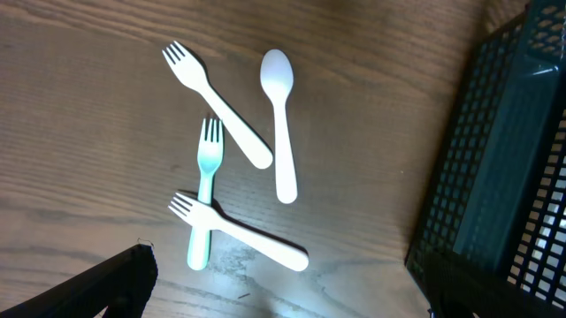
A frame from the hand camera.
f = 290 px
Which direction should the fork at (x=186, y=65) be nudged, right or left, to bring it sideways toward the spoon at (x=276, y=74) in the picture?
A: left
B: right
Answer:
B
Taking horizontal pixel position as a number rising toward the right, does the fork at (x=186, y=65) score lower than the spoon at (x=276, y=74)?
A: no
B: yes
Answer:
B
